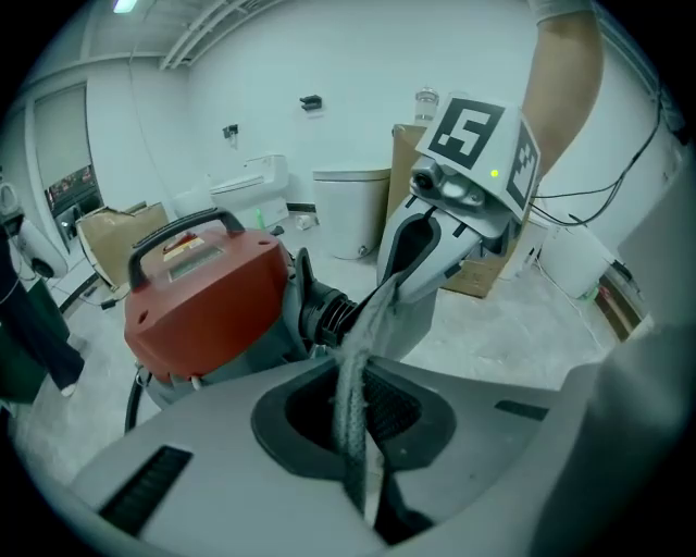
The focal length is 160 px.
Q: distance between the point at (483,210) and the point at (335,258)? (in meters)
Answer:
0.896 m
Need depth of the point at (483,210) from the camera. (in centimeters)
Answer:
9.5 cm
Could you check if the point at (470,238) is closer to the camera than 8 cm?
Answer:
no
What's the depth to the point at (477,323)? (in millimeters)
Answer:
575 mm
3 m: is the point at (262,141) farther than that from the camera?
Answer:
no
